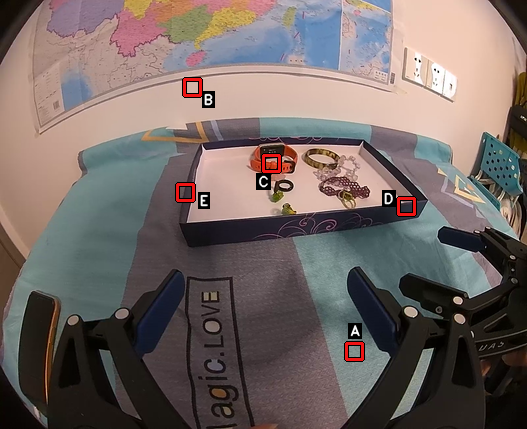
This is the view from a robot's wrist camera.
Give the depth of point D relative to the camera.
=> 201 mm
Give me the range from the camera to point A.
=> 115 mm
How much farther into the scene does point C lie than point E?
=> 67 mm
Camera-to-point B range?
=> 312 mm
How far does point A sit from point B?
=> 443 mm
